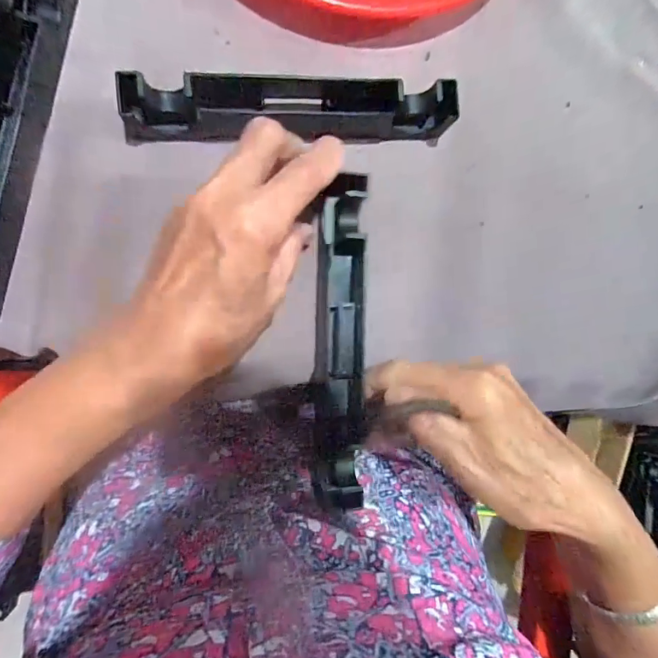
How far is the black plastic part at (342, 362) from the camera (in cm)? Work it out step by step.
Edges: (340, 173), (338, 510)
Real span ≈ 21.3 cm
Span in pixels = √((340 − 338)² + (510 − 173)²) = 337 px
Focal length ≈ 440 px
Depth = focal length × real span / span in pixels = 440 × 21.3 / 337 = 27.8 cm
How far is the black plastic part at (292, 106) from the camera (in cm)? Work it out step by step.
Edges: (116, 106), (459, 108)
Real span ≈ 20.8 cm
Span in pixels = √((459 − 116)² + (108 − 106)²) = 343 px
Depth = focal length × real span / span in pixels = 440 × 20.8 / 343 = 26.7 cm
